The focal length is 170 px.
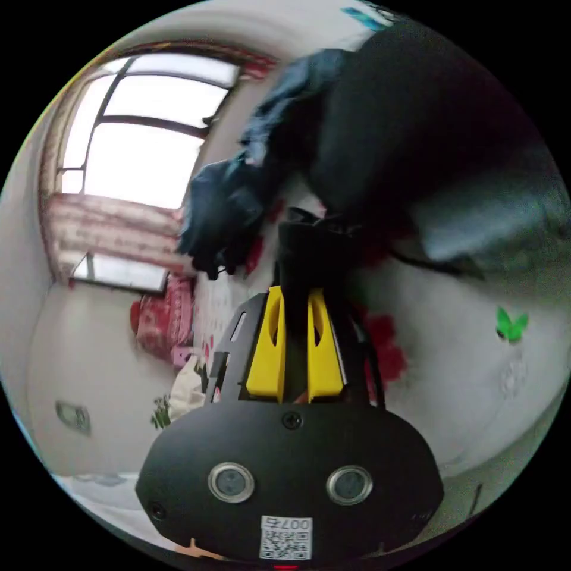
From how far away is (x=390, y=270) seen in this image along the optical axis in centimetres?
16.0

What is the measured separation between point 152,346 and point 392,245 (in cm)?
206.5

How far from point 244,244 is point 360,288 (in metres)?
0.390

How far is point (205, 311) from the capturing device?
41.55 inches

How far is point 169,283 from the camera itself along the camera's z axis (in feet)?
5.595

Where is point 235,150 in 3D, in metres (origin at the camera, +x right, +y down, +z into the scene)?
(-0.458, -1.247, 1.115)

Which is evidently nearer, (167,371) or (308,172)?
(308,172)

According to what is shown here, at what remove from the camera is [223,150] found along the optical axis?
1086 millimetres

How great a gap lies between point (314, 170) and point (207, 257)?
42.6cm

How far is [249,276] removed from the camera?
474mm

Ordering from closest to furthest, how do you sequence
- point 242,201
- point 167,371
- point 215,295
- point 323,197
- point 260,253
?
point 323,197 → point 242,201 → point 260,253 → point 215,295 → point 167,371

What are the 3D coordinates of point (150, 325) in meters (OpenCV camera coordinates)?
(-1.394, 0.330, 1.356)

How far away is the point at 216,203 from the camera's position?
13.86 inches

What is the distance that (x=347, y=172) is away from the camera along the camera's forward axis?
115mm

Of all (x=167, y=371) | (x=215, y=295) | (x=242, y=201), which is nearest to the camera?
(x=242, y=201)

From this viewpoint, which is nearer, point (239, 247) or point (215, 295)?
point (239, 247)

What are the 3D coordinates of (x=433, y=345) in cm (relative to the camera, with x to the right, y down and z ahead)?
(13.2, 4.7, 11.2)

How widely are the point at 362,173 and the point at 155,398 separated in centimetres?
220.6

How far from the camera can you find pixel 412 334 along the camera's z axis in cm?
13.1

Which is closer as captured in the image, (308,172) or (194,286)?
(308,172)

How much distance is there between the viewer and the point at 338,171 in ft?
0.416

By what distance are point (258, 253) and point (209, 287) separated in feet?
2.538

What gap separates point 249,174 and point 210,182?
0.318 feet
